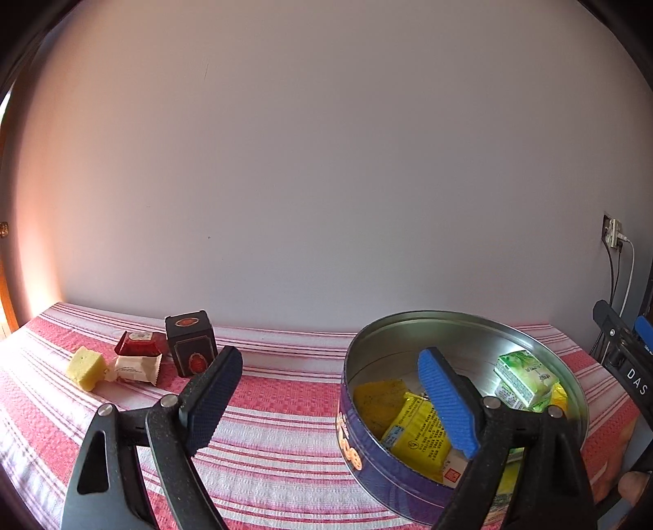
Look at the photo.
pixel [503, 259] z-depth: 36.0 cm
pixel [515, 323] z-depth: 40.9 cm
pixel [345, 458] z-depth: 17.1 cm
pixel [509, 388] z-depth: 20.2 cm
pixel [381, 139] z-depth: 29.6 cm
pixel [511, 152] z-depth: 29.7 cm
